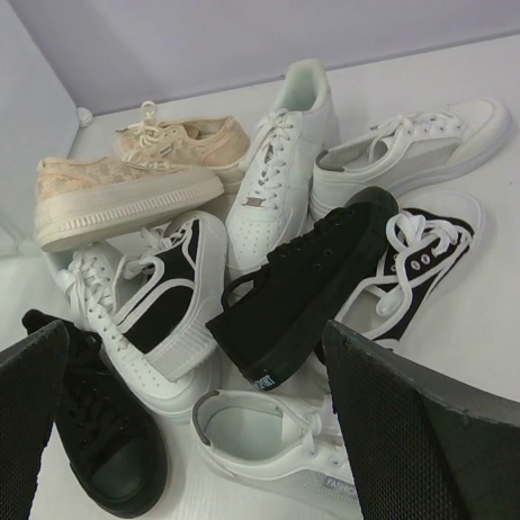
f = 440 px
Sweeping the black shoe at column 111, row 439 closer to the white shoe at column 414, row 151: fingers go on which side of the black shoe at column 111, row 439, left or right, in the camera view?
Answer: Left.
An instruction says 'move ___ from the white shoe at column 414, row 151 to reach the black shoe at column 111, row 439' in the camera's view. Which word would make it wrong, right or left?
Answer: Right.
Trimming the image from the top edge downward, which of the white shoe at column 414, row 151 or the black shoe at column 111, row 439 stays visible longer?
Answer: The black shoe.
